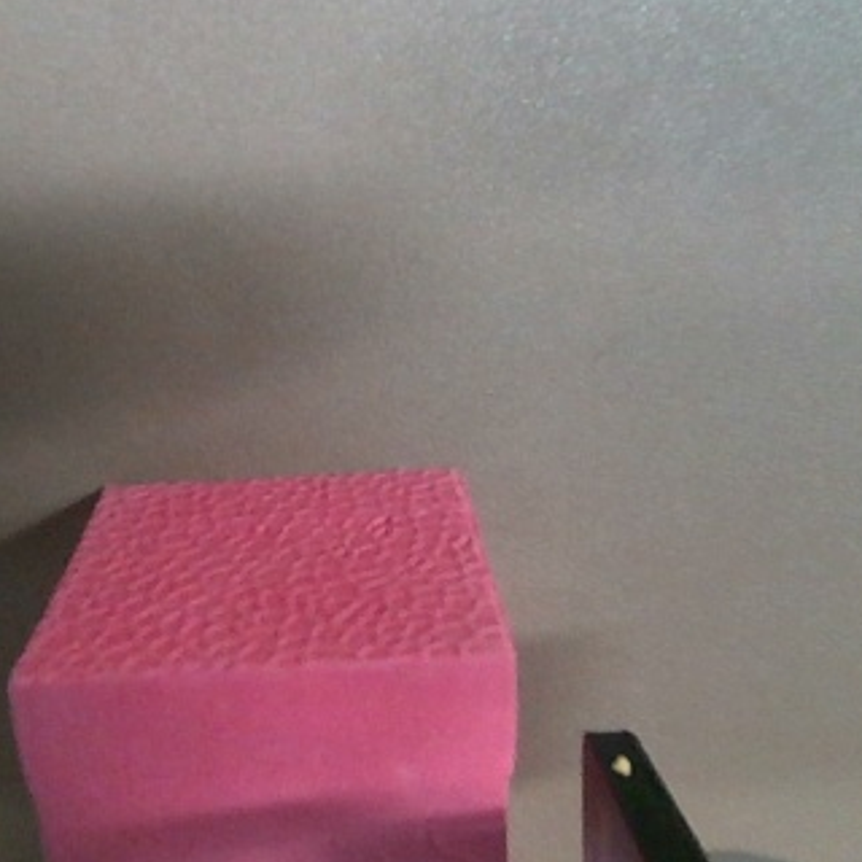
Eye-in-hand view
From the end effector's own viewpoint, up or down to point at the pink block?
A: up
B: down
A: up
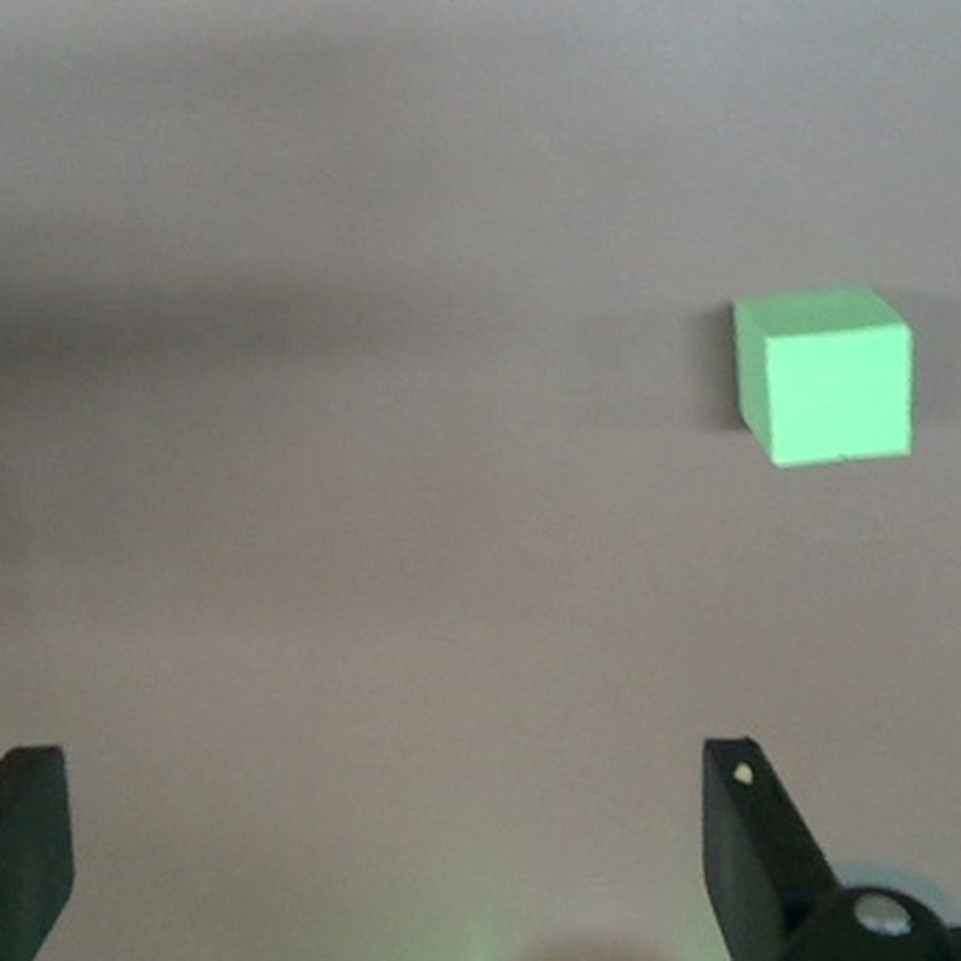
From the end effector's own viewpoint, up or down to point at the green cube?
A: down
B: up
B: up
